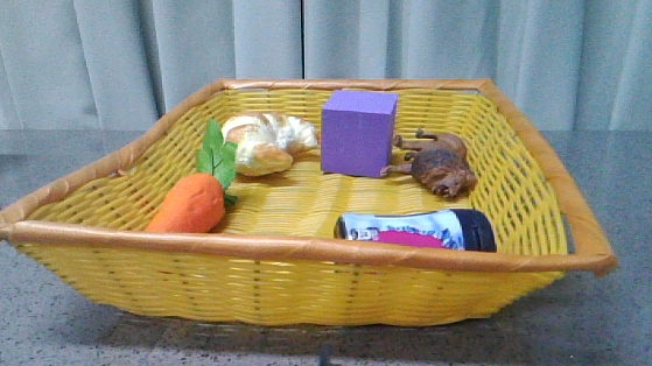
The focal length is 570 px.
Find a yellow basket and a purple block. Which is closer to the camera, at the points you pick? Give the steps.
Yellow basket: at (273, 265), depth ≈ 25.5 cm
Purple block: at (358, 118), depth ≈ 48.7 cm
Compare the depths: 25.5 < 48.7
Closer: yellow basket
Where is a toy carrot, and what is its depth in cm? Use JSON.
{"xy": [193, 206], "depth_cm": 38.5}
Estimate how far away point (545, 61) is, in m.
0.683
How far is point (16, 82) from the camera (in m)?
0.776
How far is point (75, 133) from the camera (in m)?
0.779
